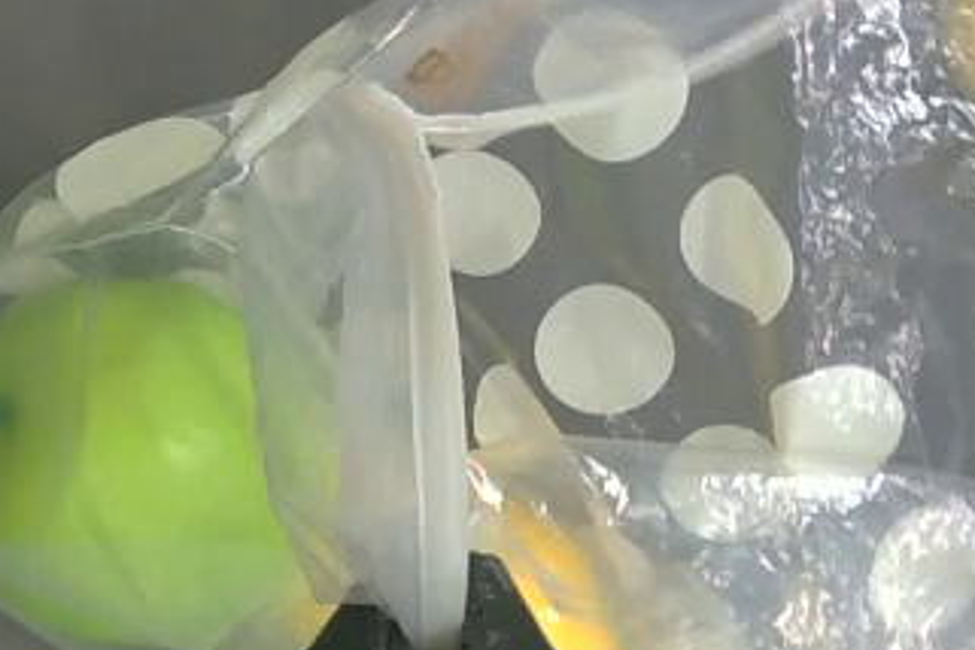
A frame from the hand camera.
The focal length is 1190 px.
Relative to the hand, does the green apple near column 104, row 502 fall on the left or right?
The lateral correction needed for the green apple near column 104, row 502 is to the left.
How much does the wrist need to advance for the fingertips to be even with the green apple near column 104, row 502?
The forward offset of the green apple near column 104, row 502 from the gripper's fingertips along the approach axis is 5.4 cm.
